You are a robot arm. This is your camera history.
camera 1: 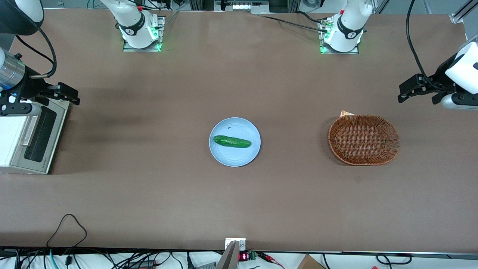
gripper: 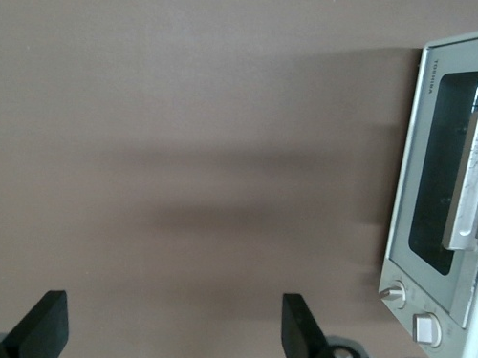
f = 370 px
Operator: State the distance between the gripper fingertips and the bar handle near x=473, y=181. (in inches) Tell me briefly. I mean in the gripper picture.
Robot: The straight-line distance between the gripper tips and the bar handle near x=473, y=181 is 12.8 in.
